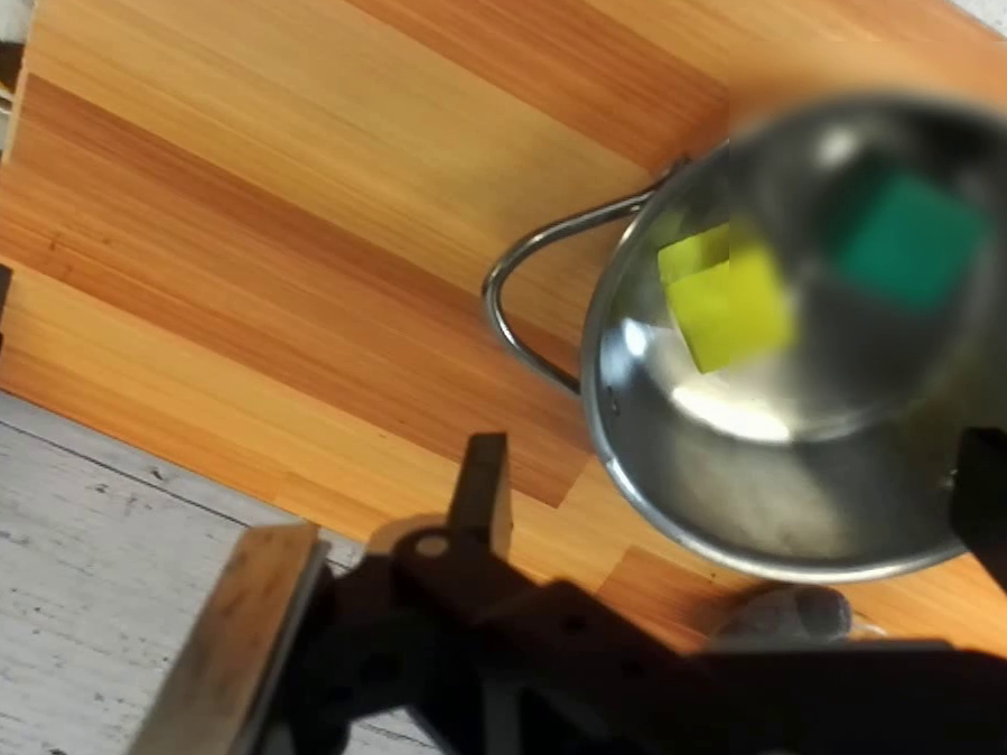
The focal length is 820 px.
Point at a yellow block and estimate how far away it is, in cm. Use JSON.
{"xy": [738, 306], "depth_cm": 22.3}
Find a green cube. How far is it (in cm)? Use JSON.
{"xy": [916, 239], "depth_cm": 22.6}
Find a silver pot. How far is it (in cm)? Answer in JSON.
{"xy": [805, 506], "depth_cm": 22.8}
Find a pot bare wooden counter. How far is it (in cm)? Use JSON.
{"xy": [278, 215], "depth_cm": 25.1}
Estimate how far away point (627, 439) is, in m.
0.218
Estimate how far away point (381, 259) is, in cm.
25.6
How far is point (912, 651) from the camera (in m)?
0.095
